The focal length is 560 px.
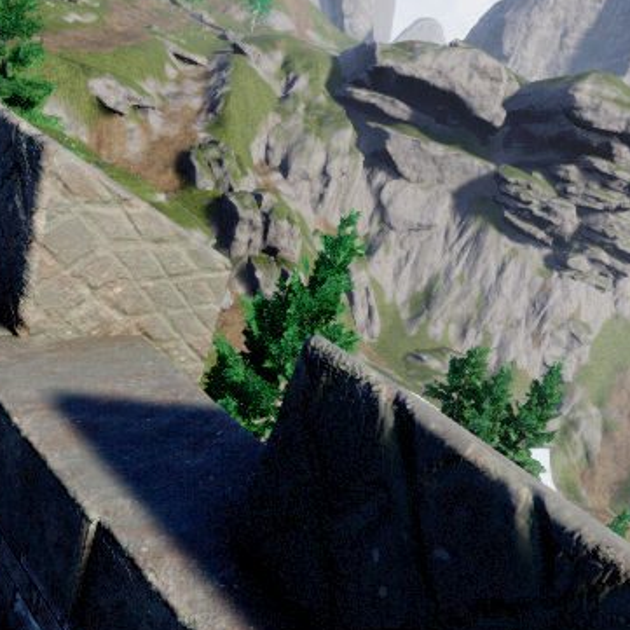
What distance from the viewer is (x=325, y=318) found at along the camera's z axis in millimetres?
12851

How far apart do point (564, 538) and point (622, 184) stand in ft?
293

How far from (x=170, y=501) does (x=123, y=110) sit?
194 ft

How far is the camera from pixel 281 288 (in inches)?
494

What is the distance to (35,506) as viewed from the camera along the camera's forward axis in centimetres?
228

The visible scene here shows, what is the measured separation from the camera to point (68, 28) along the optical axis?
217 feet

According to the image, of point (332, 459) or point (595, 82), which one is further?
point (595, 82)

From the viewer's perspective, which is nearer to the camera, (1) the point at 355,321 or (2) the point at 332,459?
(2) the point at 332,459

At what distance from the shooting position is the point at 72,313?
10.1 ft

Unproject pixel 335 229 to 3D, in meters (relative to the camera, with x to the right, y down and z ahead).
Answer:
(3.23, -11.25, 77.77)

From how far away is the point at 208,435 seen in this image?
8.85ft

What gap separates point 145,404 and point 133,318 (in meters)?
0.74

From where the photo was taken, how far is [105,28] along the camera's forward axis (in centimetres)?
7200

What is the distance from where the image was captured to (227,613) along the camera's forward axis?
1.79m

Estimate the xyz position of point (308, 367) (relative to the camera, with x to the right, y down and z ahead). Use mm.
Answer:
(-15, 171, 1750)

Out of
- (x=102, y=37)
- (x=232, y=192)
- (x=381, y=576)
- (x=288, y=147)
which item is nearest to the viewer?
(x=381, y=576)

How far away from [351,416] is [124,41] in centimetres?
7665

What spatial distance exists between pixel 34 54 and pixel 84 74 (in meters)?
36.3

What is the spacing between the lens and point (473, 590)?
138cm

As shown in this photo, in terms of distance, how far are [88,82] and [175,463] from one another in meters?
60.3

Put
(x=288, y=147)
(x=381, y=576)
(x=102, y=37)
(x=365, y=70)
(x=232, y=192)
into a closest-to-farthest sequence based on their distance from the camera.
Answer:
1. (x=381, y=576)
2. (x=232, y=192)
3. (x=102, y=37)
4. (x=288, y=147)
5. (x=365, y=70)

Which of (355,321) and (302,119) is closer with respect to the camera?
(355,321)

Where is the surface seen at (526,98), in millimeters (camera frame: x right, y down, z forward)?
(30443, -30424, 80911)
